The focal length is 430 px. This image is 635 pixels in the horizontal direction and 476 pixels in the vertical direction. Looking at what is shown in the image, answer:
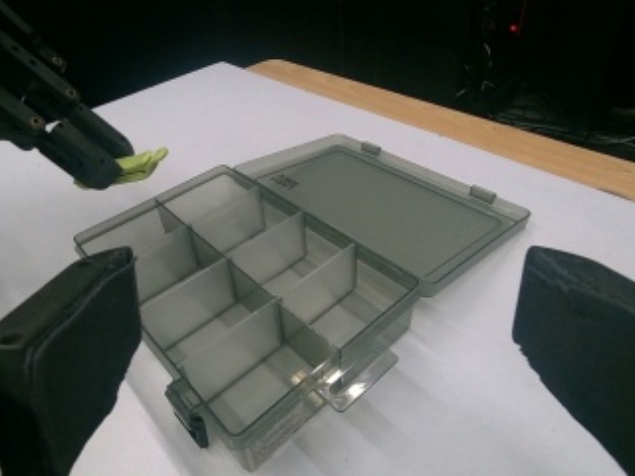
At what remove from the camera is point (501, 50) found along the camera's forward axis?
6.223ft

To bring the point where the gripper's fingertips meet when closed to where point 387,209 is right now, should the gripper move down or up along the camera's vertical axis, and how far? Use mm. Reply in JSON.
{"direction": "up", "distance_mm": 30}

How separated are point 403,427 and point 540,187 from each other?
25.3cm

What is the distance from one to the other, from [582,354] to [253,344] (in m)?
0.19

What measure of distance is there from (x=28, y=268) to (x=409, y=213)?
308mm

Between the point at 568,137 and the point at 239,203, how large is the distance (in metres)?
1.83

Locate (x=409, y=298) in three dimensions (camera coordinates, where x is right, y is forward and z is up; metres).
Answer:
(0.050, 0.238, -0.033)

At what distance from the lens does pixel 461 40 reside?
61.86 inches

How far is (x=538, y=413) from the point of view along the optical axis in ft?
0.75

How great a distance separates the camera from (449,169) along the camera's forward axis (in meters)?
0.41

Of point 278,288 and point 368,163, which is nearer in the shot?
point 278,288

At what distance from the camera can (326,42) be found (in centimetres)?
148.7

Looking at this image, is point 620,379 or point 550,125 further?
point 550,125

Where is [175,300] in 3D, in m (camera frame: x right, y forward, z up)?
(-0.084, 0.249, -0.037)

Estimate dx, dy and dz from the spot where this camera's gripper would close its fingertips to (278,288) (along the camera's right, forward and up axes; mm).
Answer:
(-28, 184, -28)

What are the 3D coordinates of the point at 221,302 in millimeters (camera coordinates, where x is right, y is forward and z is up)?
(-63, 276, -42)

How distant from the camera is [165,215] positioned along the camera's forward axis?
311 mm

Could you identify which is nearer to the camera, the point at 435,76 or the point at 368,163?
the point at 368,163

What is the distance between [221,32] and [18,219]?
2.776 ft

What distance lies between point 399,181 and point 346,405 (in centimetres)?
24.2

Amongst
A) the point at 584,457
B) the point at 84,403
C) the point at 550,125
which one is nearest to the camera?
the point at 84,403

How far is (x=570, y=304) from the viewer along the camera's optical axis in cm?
7.6

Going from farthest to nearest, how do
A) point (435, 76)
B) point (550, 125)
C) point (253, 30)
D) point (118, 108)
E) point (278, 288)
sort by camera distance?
1. point (550, 125)
2. point (435, 76)
3. point (253, 30)
4. point (118, 108)
5. point (278, 288)

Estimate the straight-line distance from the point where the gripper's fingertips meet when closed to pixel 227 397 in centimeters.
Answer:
15.5

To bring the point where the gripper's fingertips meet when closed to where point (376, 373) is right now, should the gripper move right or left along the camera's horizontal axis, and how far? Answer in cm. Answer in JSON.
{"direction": "right", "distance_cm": 2.7}

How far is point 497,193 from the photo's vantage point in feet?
1.23

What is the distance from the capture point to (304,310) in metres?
0.26
